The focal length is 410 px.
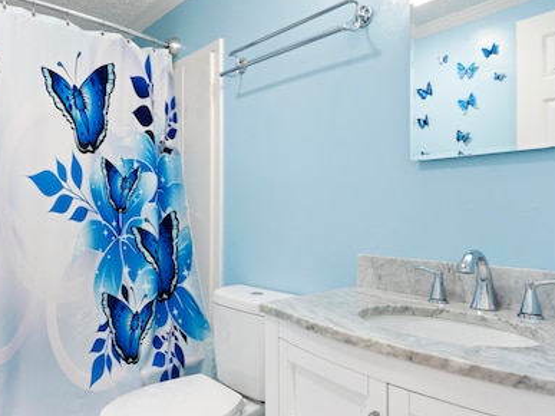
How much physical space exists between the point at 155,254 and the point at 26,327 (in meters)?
0.62

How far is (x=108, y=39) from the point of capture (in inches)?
69.5

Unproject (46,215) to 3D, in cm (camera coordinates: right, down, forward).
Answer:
(-93, 3, 152)

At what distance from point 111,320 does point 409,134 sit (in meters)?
1.35

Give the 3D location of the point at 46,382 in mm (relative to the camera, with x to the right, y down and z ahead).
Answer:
(-916, 693, 1461)

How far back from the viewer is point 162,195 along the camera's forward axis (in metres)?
1.94

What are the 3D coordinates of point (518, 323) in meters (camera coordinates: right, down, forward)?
(0.51, 0.26, 0.98)

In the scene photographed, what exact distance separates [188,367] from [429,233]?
4.19 feet

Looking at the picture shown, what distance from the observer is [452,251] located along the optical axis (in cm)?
120

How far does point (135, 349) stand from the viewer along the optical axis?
1716mm

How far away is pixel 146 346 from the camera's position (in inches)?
69.2

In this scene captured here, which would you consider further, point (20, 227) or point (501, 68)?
point (20, 227)

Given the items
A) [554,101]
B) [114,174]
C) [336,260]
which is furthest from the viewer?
[114,174]

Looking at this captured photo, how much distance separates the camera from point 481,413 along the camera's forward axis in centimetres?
69

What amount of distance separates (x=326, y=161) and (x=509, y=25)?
23.4 inches

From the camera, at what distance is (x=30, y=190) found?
1482 millimetres

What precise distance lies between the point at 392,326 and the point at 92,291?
1192mm

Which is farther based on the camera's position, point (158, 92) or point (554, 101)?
point (158, 92)

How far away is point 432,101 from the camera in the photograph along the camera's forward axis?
4.10 feet

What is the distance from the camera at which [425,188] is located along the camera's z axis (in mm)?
1258

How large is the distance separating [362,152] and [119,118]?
1083 millimetres

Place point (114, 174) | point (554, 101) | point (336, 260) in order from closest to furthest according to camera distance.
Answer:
point (554, 101) → point (336, 260) → point (114, 174)

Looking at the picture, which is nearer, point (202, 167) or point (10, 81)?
point (10, 81)
